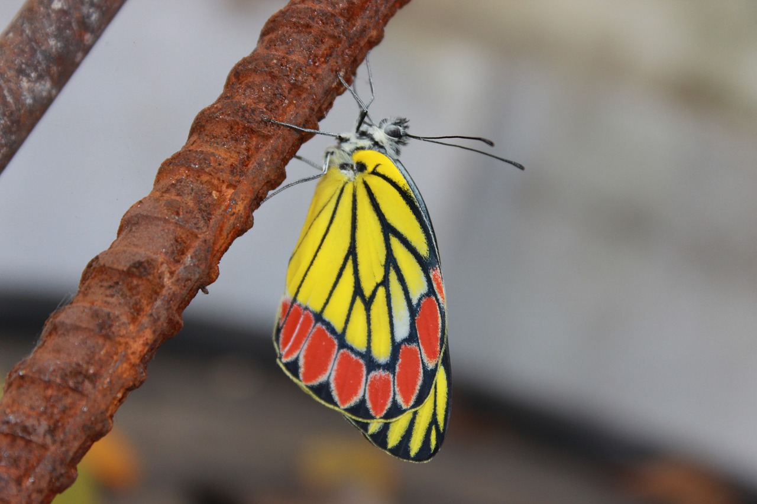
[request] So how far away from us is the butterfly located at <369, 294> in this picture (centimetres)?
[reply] Approximately 12.6 centimetres.
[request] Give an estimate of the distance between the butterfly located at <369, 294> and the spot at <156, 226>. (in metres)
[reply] The distance is about 0.046 metres.
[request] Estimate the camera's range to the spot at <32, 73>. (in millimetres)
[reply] Its depth is about 89 millimetres.
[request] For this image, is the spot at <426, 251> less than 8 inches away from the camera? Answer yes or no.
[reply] yes
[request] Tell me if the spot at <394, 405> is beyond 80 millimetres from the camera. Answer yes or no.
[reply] yes
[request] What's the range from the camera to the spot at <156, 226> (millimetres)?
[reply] About 83 millimetres from the camera.
